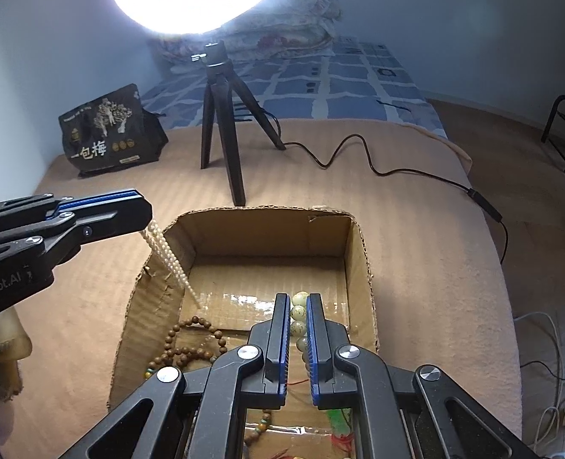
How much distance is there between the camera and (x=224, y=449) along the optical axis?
0.041 metres

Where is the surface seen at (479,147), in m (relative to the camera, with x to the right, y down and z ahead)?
(0.881, -0.377, 0.893)

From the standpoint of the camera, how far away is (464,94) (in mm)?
1133

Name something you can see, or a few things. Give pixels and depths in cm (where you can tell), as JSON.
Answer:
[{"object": "black snack bag", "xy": [107, 133], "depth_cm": 38.6}, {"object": "open cardboard box", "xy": [358, 249], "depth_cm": 19.0}, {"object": "pale green bead bracelet", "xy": [300, 316]}, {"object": "black tripod", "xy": [222, 130], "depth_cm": 28.6}, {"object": "brown wooden bead string", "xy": [192, 342]}]

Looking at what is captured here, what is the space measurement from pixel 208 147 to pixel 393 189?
26.6 cm

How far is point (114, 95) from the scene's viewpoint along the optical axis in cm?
33.9

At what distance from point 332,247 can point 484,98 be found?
65.95 inches

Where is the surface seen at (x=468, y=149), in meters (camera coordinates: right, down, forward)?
(0.808, -0.358, 0.891)

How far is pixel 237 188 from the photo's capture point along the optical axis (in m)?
0.318

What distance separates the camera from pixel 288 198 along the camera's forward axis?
31.8 cm

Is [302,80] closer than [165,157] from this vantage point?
No

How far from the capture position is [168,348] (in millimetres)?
194

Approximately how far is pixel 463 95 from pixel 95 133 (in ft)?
5.722

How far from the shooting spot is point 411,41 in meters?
1.015

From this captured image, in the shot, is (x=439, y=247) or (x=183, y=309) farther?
(x=439, y=247)

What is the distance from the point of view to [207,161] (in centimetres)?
38.7

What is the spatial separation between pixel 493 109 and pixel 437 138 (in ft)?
4.624

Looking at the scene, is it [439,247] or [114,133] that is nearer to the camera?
[439,247]
